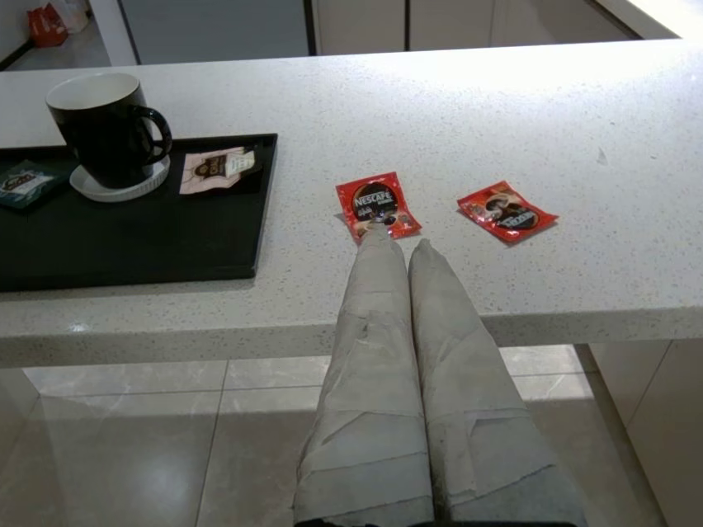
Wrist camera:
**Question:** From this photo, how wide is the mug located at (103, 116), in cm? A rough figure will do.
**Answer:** Approx. 9 cm.

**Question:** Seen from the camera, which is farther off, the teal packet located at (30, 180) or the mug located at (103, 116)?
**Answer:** The teal packet.

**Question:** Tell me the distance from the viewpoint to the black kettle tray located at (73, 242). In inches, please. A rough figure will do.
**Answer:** Approx. 20 in.

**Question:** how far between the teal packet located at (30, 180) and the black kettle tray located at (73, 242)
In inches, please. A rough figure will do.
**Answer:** Approx. 5 in.

